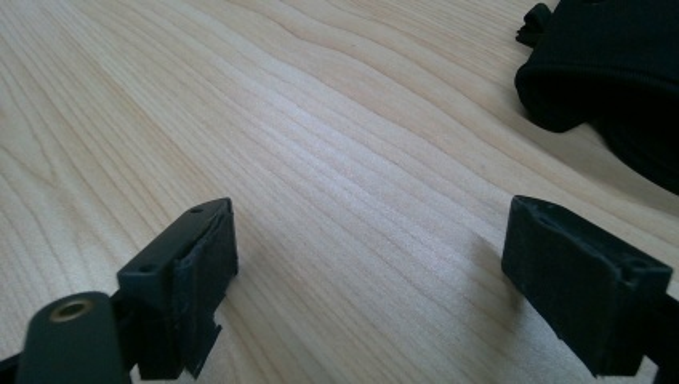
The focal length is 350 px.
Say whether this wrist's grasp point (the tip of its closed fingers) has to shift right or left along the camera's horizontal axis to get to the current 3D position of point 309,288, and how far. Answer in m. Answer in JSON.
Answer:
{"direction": "left", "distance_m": 0.017}

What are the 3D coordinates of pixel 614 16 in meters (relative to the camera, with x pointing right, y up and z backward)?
(0.094, 0.060, -0.118)

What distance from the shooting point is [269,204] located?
112 mm

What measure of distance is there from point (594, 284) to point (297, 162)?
3.46 inches

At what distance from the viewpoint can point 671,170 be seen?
0.113 metres

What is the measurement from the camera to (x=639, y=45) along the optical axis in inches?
4.19

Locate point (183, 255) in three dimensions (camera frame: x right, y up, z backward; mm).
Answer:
(-29, -12, -64)

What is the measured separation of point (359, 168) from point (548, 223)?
6.1 cm

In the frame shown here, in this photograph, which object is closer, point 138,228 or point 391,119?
point 138,228

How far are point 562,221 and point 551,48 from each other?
0.245 ft

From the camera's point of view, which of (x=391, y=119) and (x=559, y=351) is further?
(x=391, y=119)

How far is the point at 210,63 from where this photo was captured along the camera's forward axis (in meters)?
0.144

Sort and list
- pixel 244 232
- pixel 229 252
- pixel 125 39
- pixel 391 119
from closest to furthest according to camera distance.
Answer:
pixel 229 252 → pixel 244 232 → pixel 391 119 → pixel 125 39

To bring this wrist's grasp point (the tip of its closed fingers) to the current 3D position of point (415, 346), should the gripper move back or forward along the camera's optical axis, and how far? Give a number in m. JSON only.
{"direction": "back", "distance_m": 0.020}

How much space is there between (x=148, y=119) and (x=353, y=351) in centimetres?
10.9

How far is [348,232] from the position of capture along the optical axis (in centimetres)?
10.8

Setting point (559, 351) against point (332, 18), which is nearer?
point (559, 351)

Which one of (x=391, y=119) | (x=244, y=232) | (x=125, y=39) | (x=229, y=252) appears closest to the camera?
(x=229, y=252)

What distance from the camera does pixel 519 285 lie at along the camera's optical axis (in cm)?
8.5

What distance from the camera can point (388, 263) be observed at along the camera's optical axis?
4.06 inches

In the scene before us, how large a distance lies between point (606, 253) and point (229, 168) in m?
0.104

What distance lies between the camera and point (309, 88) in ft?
0.448

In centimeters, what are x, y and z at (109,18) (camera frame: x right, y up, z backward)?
(-10.5, 8.0, -15.8)

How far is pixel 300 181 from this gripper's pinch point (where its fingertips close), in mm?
24

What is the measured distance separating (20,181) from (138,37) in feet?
0.249

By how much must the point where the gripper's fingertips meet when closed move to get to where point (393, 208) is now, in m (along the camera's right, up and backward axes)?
(0.009, 0.001, 0.001)

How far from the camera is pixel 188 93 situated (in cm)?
13.5
